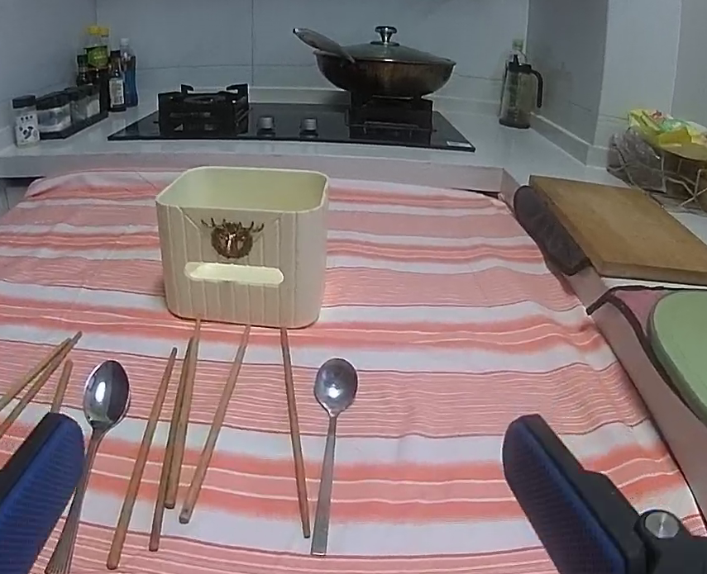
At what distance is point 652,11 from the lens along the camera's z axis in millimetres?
796

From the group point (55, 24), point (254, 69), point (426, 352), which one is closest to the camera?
point (426, 352)

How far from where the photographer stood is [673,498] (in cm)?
30.7

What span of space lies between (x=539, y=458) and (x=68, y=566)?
289mm

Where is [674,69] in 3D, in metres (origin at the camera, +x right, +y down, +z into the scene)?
(0.699, -0.443, 0.850)

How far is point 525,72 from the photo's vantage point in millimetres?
1189

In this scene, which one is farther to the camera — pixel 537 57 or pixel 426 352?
pixel 537 57

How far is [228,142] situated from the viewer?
3.030 feet

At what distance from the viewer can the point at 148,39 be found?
1.26m

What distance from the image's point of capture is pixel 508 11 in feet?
4.08

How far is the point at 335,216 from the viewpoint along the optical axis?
0.75 meters

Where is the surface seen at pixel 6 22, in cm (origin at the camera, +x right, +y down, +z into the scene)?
(-73.3, -57.2, 79.3)

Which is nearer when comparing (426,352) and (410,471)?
(410,471)

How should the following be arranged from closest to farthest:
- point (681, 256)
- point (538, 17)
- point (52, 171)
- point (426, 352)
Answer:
point (426, 352) < point (681, 256) < point (52, 171) < point (538, 17)

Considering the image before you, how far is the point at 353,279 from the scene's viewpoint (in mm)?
593

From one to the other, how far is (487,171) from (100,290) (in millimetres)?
669

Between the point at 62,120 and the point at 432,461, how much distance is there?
105.4 centimetres

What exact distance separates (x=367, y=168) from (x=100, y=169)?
0.49m

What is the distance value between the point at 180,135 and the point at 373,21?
664 mm

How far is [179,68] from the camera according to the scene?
4.291 feet

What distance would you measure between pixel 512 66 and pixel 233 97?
726 millimetres

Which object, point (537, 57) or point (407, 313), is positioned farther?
point (537, 57)

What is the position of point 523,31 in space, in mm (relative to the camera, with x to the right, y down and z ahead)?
(508, -718, 1268)
